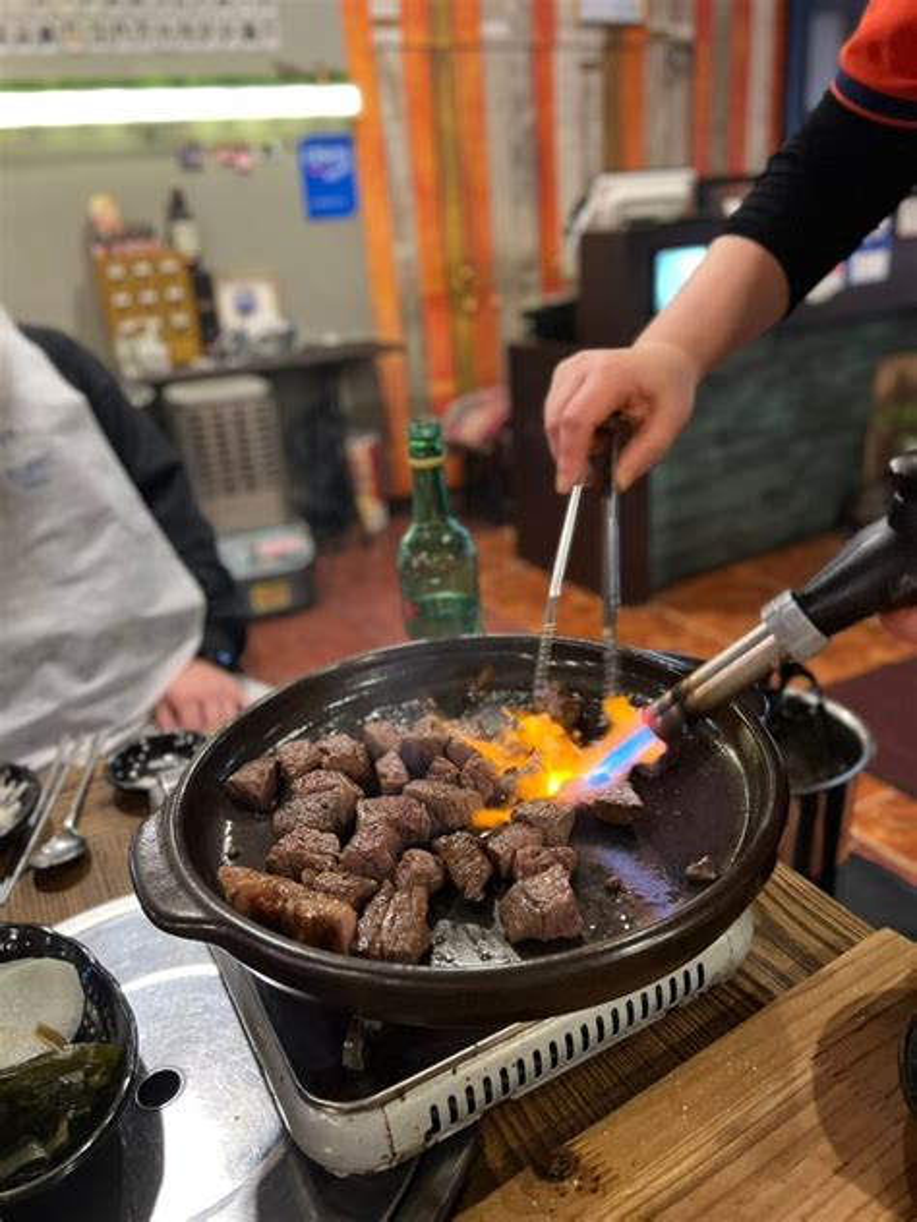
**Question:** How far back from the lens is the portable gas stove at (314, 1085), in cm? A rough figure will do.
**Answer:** 62 centimeters

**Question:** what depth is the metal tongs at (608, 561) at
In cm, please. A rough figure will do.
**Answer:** 85 centimeters

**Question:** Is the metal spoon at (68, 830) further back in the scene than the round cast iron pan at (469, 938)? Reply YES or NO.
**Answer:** YES

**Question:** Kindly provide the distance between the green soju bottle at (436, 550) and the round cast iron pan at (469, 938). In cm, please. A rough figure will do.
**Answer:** 40 centimeters

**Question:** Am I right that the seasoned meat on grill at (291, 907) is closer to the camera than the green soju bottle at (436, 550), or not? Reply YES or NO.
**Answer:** YES

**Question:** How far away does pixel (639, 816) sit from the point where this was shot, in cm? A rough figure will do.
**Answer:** 72 centimeters

